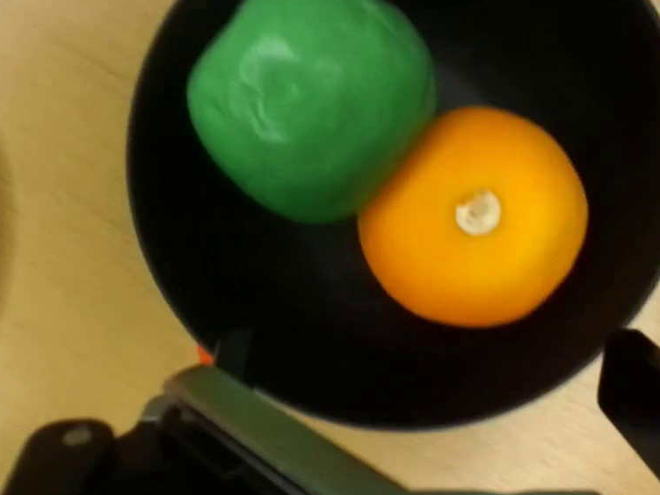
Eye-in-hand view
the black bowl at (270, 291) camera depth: 0.258 m
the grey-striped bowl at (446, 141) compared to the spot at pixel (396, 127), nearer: Not in frame
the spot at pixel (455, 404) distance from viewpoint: 0.209 m
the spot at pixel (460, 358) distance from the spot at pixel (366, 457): 0.070 m
